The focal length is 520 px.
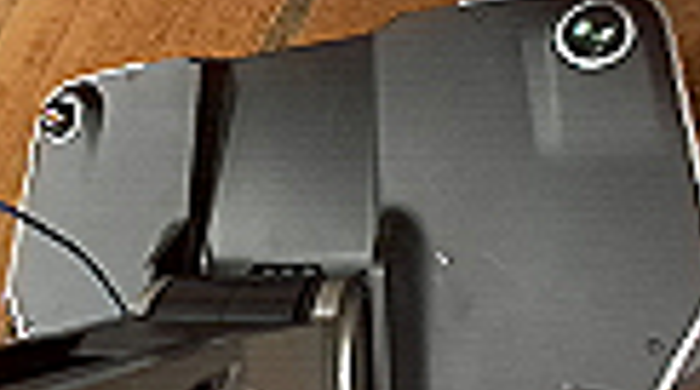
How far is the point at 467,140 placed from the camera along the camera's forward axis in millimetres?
418

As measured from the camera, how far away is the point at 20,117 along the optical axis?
3.079 feet

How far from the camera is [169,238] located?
0.49 m

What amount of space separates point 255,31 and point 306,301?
586 mm

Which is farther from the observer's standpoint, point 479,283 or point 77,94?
point 77,94

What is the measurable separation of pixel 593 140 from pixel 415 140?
0.13m

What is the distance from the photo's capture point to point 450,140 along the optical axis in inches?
16.60

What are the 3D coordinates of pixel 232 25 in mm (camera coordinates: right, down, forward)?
(-192, -277, 825)

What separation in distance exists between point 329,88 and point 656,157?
28.2 centimetres

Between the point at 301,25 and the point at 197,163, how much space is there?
1.210ft

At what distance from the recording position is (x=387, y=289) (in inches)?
15.71

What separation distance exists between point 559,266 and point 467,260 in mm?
63

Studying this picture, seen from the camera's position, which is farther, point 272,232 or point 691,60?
point 691,60

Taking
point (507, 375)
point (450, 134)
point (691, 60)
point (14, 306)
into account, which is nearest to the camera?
point (507, 375)

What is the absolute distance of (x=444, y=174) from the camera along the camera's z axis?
416 mm

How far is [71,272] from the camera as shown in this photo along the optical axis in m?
0.53

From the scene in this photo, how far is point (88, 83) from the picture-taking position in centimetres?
57.1

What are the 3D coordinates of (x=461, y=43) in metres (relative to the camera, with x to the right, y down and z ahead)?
(0.094, -0.128, 0.437)

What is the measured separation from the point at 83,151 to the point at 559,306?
49.0 cm

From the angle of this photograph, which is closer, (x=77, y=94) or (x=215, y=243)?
(x=215, y=243)

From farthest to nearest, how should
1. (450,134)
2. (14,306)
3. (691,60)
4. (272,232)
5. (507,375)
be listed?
1. (691,60)
2. (14,306)
3. (272,232)
4. (450,134)
5. (507,375)

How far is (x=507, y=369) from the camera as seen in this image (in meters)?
0.37

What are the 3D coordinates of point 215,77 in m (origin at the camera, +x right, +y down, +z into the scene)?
(-0.145, -0.126, 0.543)
